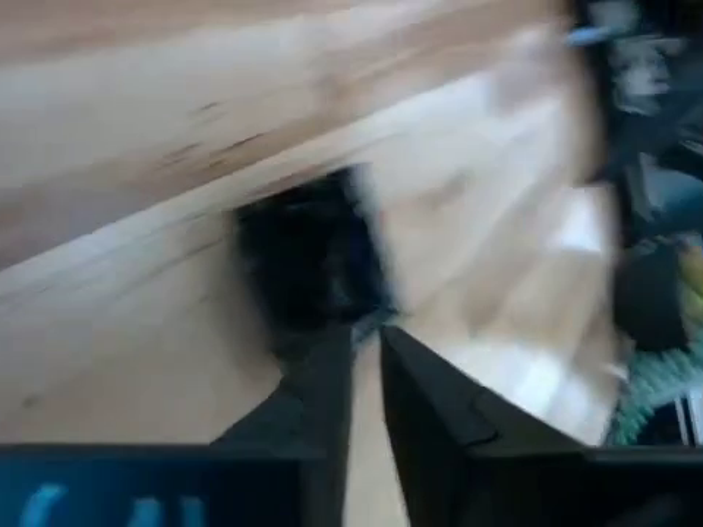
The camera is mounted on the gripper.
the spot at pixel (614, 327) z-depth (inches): 17.2
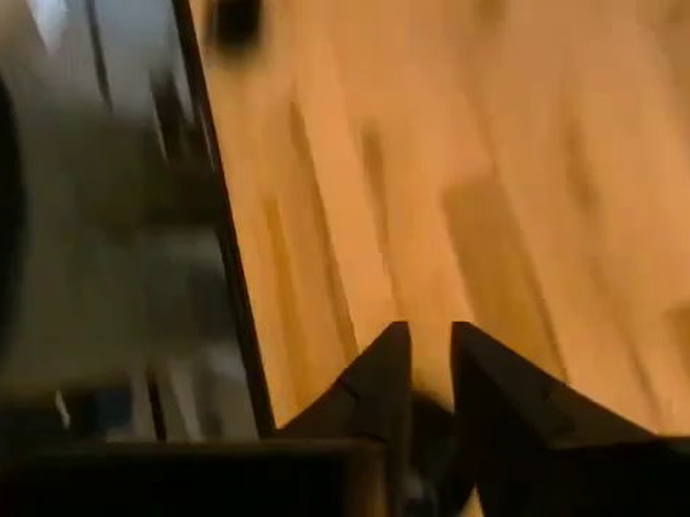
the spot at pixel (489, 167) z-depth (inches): 10.7
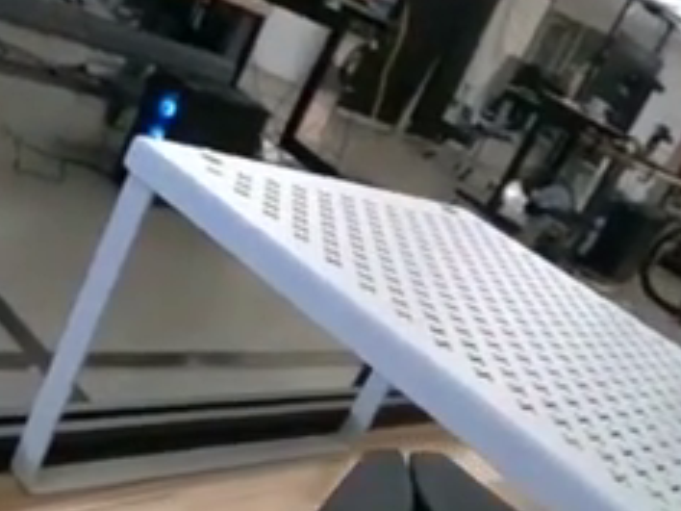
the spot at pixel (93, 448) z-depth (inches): 17.3
